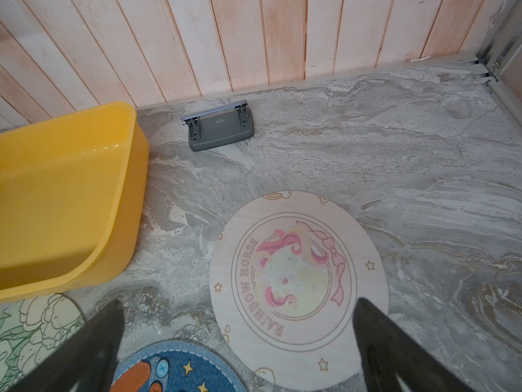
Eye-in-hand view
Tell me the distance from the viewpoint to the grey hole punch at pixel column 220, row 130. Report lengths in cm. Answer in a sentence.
The grey hole punch at pixel column 220, row 130 has a depth from the camera of 36.6 cm.
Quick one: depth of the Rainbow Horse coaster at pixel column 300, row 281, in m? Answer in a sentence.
The range from the camera to the Rainbow Horse coaster at pixel column 300, row 281 is 0.245 m.
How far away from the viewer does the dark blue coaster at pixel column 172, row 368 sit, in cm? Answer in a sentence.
The distance from the camera to the dark blue coaster at pixel column 172, row 368 is 23.0 cm.
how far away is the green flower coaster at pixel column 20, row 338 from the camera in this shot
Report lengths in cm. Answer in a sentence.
Relative to the camera, the green flower coaster at pixel column 20, row 338 sits at a depth of 28.1 cm.
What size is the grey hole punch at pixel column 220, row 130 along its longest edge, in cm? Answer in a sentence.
Physically, the grey hole punch at pixel column 220, row 130 is about 10.5 cm in length.
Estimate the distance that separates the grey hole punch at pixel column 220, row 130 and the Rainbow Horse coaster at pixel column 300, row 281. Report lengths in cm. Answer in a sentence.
A straight line from the grey hole punch at pixel column 220, row 130 to the Rainbow Horse coaster at pixel column 300, row 281 would be 23.0 cm long.
